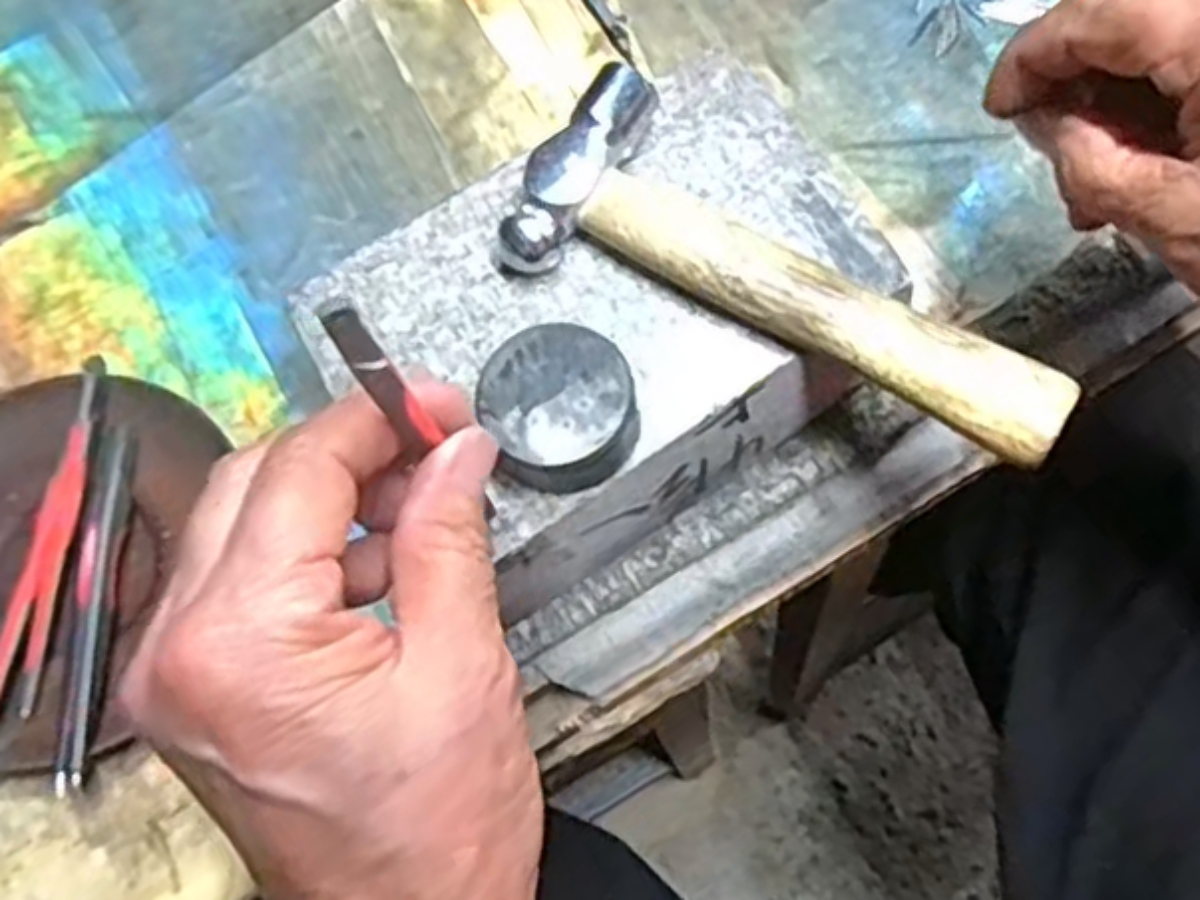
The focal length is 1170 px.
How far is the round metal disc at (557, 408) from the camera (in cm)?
28.8
